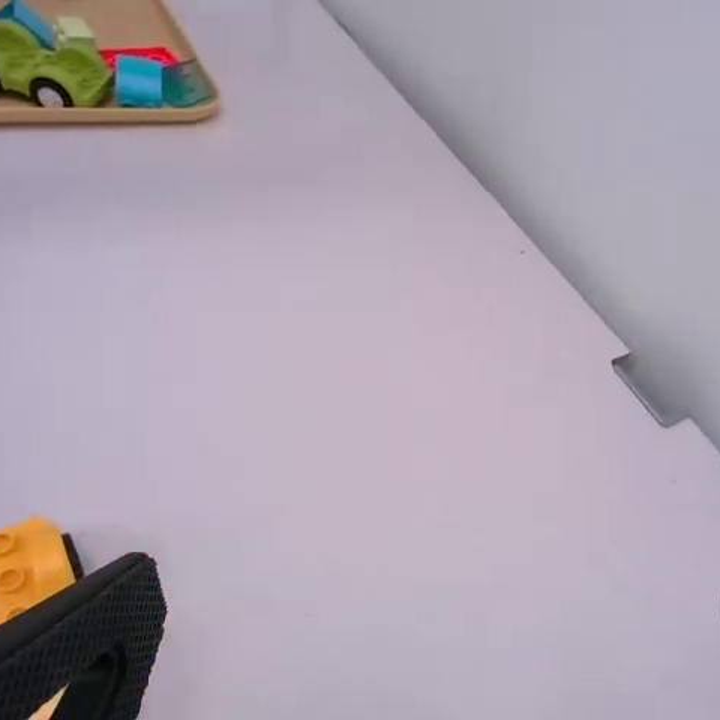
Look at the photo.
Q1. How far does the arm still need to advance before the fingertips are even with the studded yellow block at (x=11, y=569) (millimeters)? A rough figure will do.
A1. 94

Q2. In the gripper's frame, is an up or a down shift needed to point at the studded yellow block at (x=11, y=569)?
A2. down

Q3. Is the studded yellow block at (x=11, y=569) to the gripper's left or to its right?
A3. left

